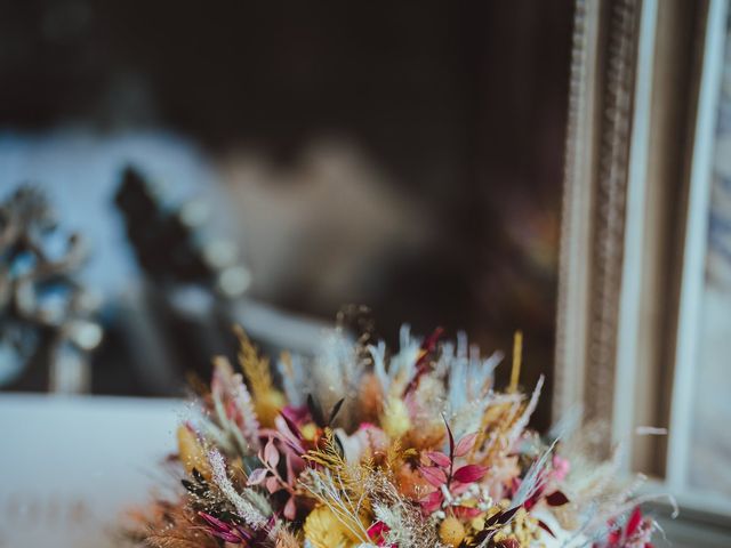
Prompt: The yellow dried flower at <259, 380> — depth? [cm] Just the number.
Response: 52.7

